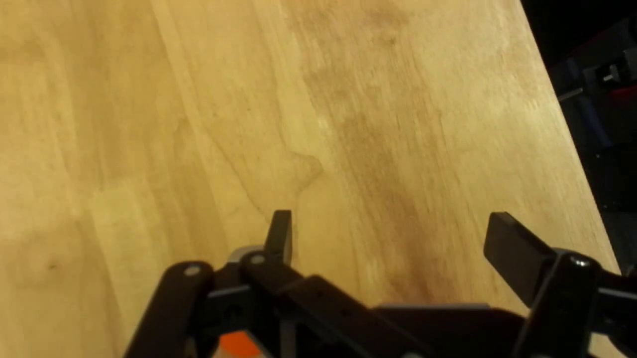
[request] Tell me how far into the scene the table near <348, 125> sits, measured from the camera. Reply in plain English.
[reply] The table near <348, 125> has a depth from the camera of 22.9 centimeters.
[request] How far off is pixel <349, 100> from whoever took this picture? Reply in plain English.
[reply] The distance between the camera and pixel <349, 100> comes out to 23.0 centimeters.
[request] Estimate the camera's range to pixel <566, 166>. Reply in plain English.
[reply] The camera sees pixel <566, 166> at a depth of 22.4 centimeters.
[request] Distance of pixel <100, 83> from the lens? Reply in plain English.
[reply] In this image, the depth of pixel <100, 83> is roughly 23.3 centimeters.
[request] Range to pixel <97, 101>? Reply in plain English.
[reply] Measured from the camera, pixel <97, 101> is 23.3 centimeters away.
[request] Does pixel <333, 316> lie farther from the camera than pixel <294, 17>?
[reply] no
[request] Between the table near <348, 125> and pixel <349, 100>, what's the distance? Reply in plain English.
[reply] The real-world distance between the table near <348, 125> and pixel <349, 100> is approximately 1.6 centimeters.
